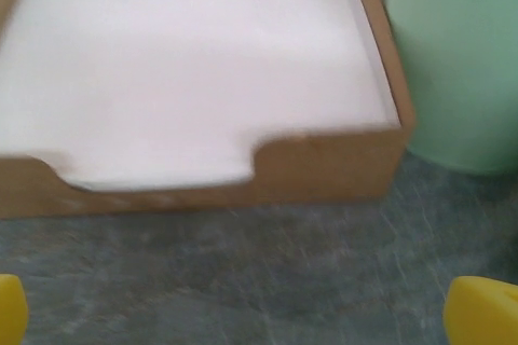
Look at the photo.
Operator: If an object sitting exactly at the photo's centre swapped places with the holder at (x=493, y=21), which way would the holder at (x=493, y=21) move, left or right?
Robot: Left
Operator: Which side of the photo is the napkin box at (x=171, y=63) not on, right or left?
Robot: Right
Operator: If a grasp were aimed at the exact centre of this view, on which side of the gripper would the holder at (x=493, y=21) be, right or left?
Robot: Right
